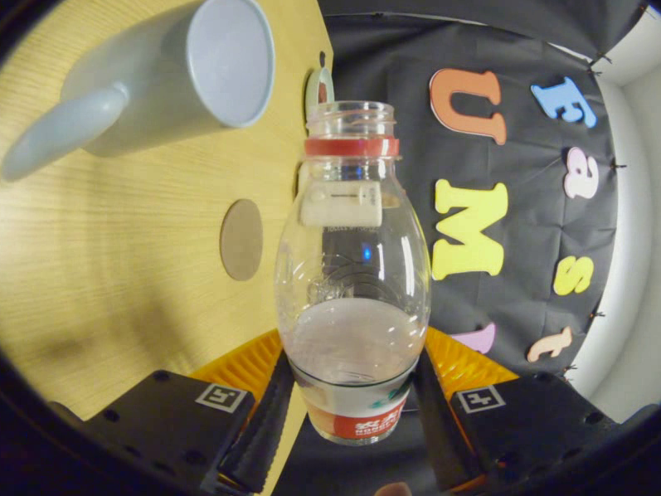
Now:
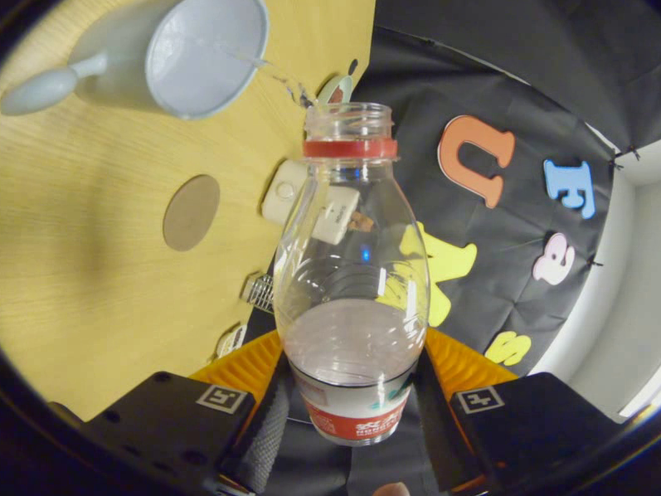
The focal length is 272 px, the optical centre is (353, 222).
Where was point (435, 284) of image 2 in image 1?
[480, 232]
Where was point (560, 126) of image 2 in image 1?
[529, 52]
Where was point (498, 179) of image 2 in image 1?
[498, 116]
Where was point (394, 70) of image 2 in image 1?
[360, 49]
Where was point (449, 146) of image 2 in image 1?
[441, 100]
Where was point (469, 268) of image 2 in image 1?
[505, 206]
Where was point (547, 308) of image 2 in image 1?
[594, 223]
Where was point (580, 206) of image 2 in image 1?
[581, 118]
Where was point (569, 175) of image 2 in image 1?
[558, 93]
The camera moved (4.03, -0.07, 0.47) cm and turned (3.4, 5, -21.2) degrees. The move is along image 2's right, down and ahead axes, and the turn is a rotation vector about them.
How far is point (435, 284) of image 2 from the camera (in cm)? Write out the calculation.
In image 1: (480, 232)
Lens distortion: too large to triangulate
Depth ≈ 88.6 cm
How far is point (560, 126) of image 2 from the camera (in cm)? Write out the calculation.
In image 1: (529, 52)
Lens distortion: too large to triangulate
Depth ≈ 90.9 cm
